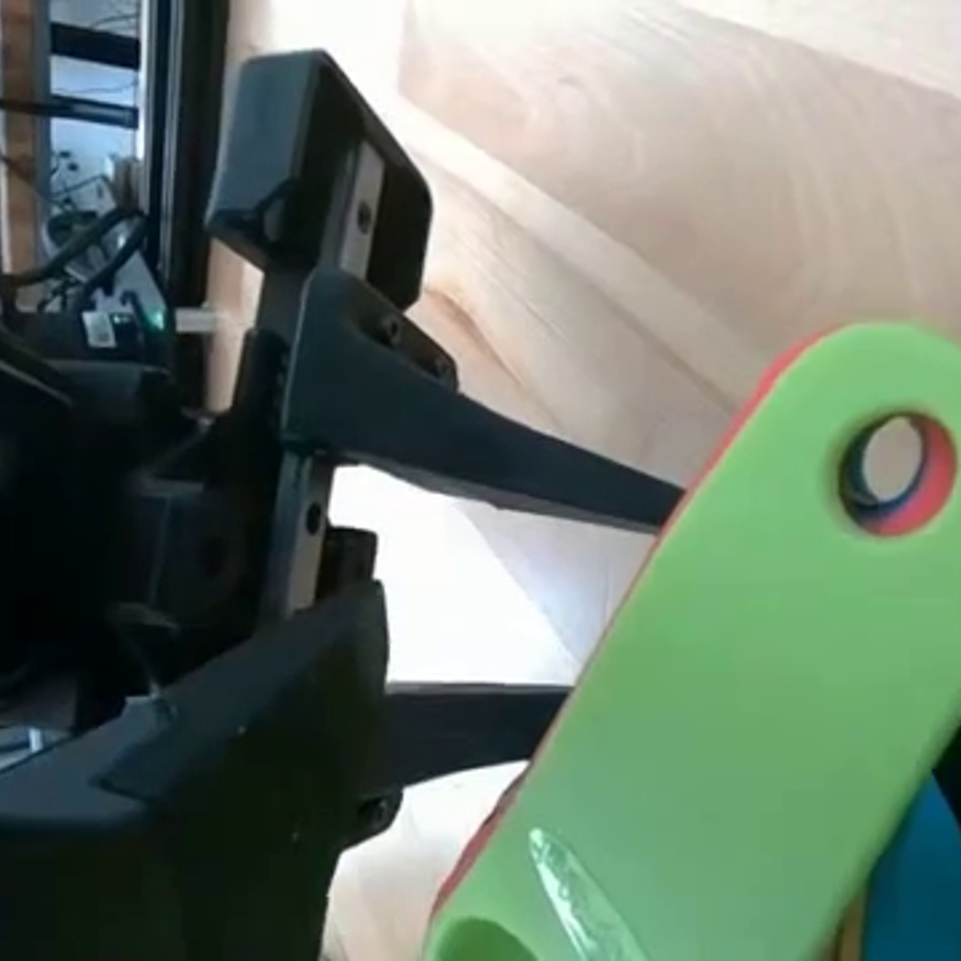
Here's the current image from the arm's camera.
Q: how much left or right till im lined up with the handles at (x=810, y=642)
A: Right by 0.01m.
